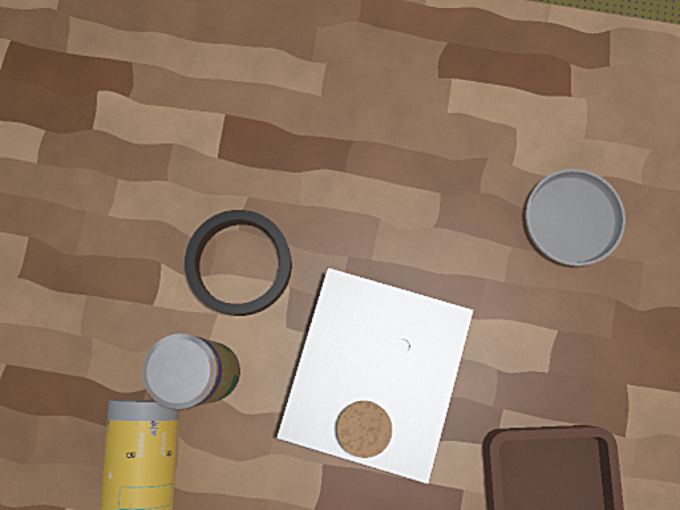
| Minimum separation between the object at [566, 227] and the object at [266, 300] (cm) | 21.7 cm |
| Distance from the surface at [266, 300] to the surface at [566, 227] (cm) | 28.5 cm |
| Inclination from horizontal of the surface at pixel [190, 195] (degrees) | 0° |
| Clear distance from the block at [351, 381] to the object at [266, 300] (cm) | 3.2 cm |
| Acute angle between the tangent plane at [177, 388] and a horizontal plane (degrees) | 0° |
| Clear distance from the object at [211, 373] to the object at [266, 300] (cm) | 2.6 cm |
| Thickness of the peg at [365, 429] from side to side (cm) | 4.4 cm |
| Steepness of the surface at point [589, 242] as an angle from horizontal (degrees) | 0° |
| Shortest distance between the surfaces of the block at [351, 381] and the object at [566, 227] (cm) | 8.9 cm |
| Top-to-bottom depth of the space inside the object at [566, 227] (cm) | 1.2 cm |
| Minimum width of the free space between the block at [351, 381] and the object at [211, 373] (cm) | 4.9 cm |
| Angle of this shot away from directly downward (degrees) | 10° |
